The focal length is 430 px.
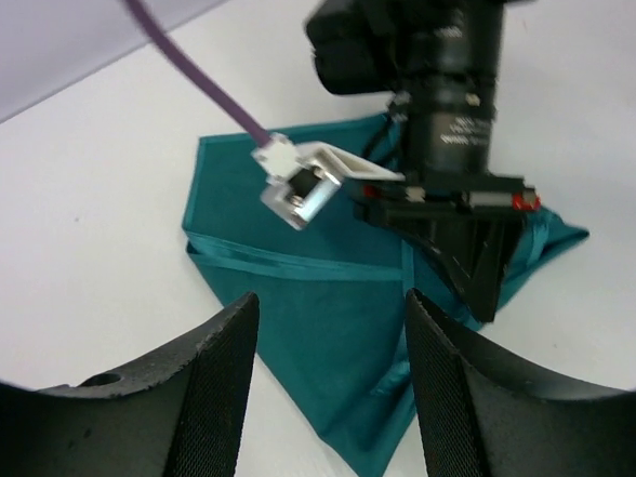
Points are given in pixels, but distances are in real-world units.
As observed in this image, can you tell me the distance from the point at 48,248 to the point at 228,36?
12.46 inches

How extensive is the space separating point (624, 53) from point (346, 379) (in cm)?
39.3

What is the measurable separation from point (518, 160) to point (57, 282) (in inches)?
16.92

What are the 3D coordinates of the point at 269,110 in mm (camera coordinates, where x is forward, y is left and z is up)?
(445, 50, 133)

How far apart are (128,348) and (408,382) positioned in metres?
0.228

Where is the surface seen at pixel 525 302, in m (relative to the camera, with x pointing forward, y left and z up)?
(0.303, -0.152, -0.047)

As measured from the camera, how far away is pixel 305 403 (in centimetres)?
30.1

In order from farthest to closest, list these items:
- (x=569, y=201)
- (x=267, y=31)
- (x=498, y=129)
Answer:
1. (x=267, y=31)
2. (x=498, y=129)
3. (x=569, y=201)

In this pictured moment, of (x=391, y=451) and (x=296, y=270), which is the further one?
(x=296, y=270)

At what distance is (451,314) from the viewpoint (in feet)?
1.016

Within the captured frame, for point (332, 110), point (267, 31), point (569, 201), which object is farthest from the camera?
point (267, 31)

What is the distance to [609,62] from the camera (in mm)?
386

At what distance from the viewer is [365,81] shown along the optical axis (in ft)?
0.953

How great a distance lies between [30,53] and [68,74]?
0.137 feet

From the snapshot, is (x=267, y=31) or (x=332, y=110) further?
(x=267, y=31)

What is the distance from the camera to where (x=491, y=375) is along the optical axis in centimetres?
7.9

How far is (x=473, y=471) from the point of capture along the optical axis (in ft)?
0.249

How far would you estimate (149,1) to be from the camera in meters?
0.520

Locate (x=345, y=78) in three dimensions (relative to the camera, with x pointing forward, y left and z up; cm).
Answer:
(29.6, -1.9, 11.1)

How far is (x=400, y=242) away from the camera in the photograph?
342 millimetres

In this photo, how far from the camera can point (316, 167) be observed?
0.229 m

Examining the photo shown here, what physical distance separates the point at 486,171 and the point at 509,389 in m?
0.206
